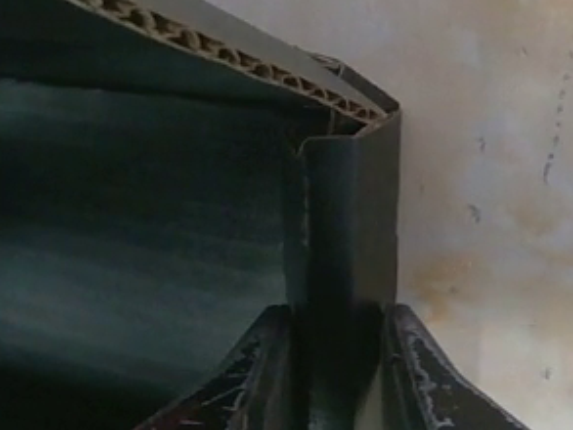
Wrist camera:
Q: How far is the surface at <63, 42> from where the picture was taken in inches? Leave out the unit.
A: 5.0
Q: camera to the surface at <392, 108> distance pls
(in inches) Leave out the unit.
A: 5.7
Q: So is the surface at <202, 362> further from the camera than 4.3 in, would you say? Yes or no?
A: yes
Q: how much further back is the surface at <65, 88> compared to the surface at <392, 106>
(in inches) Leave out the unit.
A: 1.1
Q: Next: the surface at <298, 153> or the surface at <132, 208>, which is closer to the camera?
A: surface at <298, 153>
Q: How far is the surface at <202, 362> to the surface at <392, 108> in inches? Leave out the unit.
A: 2.7
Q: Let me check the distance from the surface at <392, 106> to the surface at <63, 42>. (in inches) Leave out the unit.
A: 2.1
